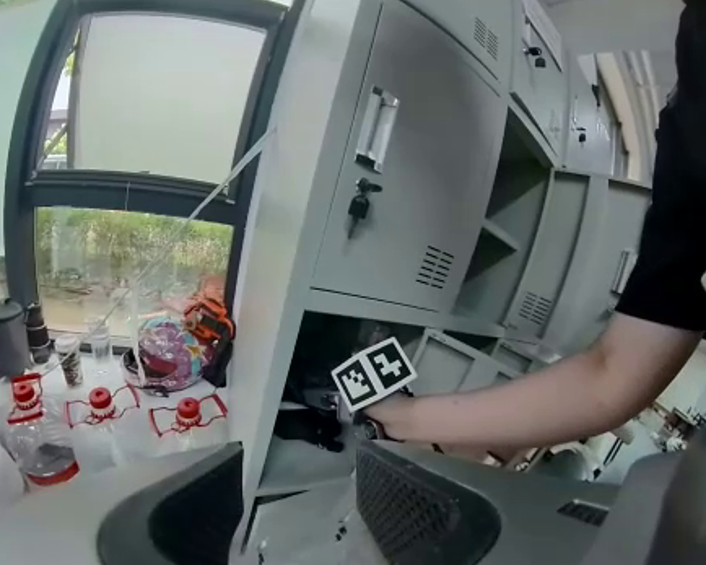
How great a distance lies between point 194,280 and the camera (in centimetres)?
87.9

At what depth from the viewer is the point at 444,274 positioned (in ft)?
1.437

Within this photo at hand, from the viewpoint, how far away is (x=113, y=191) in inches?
24.56

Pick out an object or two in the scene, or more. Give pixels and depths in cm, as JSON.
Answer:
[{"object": "locker", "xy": [410, 191], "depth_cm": 35.8}]

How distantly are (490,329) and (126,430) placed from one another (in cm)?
99.8

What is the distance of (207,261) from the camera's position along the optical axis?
2.908 ft

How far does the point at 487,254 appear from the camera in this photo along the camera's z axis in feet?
2.335

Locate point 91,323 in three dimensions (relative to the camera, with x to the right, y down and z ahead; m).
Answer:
(-0.944, 0.108, 0.580)

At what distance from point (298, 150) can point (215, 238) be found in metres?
0.682

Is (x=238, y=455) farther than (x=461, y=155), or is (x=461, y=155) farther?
(x=461, y=155)

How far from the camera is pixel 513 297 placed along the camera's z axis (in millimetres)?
630

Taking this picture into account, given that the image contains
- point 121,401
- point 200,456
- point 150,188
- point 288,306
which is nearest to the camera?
point 200,456

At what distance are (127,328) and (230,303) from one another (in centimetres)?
49.5

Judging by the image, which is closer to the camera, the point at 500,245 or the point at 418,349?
the point at 418,349

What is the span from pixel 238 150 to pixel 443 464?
1077 mm

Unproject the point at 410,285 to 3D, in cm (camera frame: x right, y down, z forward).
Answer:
(9.3, 0.4, 40.6)

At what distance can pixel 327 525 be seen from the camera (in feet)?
1.783

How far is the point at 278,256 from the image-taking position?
14.49 inches
